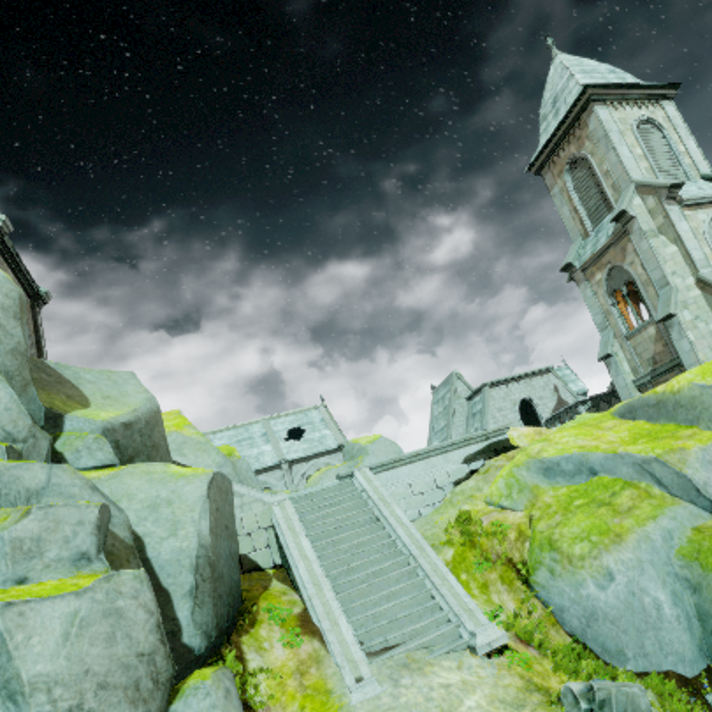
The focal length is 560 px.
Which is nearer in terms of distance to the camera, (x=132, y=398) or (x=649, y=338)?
(x=132, y=398)

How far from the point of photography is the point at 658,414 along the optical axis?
16.0 m

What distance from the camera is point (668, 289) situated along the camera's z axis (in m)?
21.3

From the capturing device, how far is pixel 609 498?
1353 centimetres

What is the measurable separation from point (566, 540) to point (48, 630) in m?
10.3

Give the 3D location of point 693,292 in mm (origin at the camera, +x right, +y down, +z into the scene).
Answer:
(13494, -2497, 20845)

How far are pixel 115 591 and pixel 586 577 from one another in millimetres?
9196

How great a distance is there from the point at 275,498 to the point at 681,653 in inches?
421

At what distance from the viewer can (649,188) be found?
22131 millimetres

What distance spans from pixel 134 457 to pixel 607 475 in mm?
11802

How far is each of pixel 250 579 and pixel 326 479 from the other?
10970 millimetres

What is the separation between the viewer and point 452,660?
10675mm

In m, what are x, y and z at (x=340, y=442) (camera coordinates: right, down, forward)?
(-1.16, 8.41, 55.05)

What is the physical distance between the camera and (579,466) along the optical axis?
49.2ft

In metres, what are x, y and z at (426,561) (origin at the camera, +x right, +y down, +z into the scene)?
(1.72, 4.85, 13.08)

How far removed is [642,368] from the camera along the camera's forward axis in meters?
23.5

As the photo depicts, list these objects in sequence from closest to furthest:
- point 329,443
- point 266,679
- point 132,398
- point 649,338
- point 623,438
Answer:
1. point 266,679
2. point 132,398
3. point 623,438
4. point 649,338
5. point 329,443

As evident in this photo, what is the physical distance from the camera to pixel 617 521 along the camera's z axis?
1248cm

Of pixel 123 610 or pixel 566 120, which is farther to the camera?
pixel 566 120

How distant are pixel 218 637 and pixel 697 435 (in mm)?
12301

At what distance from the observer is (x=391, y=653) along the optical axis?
36.0 feet

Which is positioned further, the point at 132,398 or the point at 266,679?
the point at 132,398

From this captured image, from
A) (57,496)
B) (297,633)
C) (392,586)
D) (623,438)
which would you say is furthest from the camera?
(623,438)
